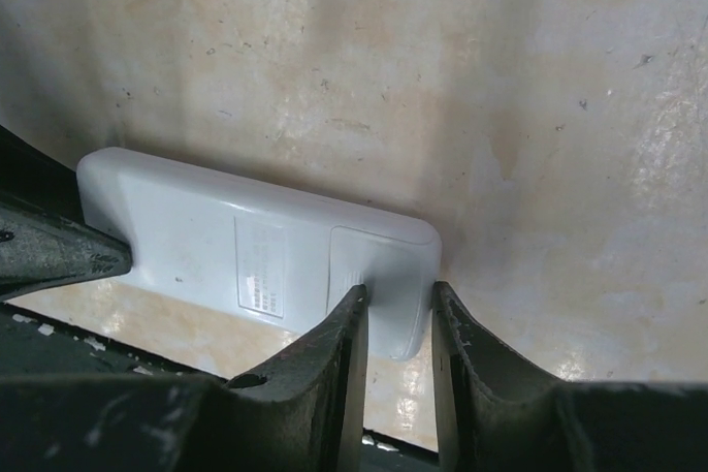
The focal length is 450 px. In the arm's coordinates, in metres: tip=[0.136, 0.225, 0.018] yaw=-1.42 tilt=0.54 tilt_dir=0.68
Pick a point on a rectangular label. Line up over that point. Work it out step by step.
Rectangular label: at (258, 237)
Where the gripper would land: (400, 290)
Offset right in the picture ≈ -0.048 m
Offset up in the picture ≈ 0.016 m
Picture right, in the arm's axes = (cos(yaw), sin(yaw)) = (cos(-1.42), sin(-1.42)) = (0.150, -0.989)
Picture up, in the arm's axes = (-sin(yaw), cos(yaw)) = (0.989, 0.150)
Move = offset right × picture right + offset up × picture up = -0.048 × (0.150, -0.989) + 0.016 × (0.989, 0.150) = (0.009, 0.050) m
Goal = tip + move = (0.136, 0.225) + (0.009, 0.050) = (0.145, 0.275) m
Distance to move = √(0.009² + 0.050²) = 0.051 m
Lined up before moving (within 0.02 m)? 0.051 ≥ 0.02, so no
